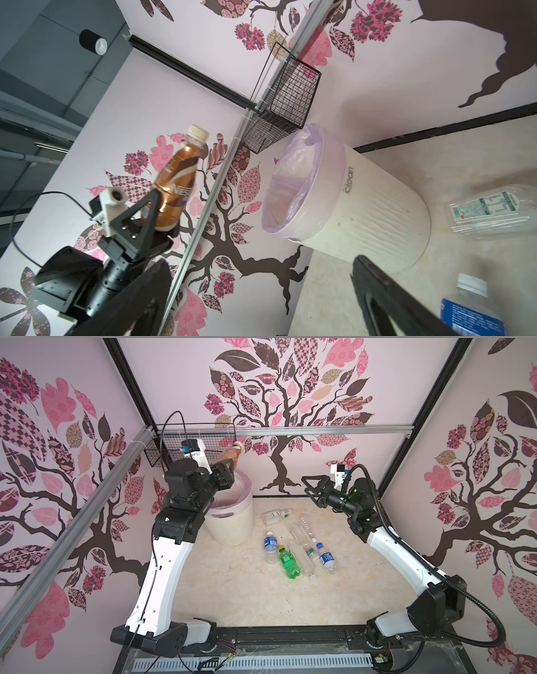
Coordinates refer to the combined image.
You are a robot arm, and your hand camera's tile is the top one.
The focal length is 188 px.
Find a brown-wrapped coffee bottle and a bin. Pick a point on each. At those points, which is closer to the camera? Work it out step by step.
Brown-wrapped coffee bottle: pixel (176, 179), depth: about 30.0 cm
Bin: pixel (363, 209), depth: about 35.0 cm
Depths: 30.0 < 35.0
Closer to the camera: brown-wrapped coffee bottle
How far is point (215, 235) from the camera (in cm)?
71.6
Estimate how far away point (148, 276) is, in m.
0.08
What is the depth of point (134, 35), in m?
0.69
